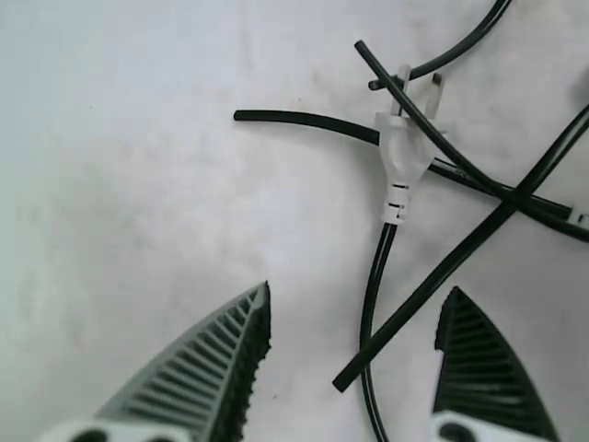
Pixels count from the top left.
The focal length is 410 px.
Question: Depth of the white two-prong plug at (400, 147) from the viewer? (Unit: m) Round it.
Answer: 0.15 m

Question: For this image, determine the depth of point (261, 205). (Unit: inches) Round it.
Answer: 7 in

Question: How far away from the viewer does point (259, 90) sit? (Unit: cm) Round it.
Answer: 18 cm

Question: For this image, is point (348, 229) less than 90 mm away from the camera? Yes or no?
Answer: no

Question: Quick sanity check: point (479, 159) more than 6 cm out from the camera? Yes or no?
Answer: yes

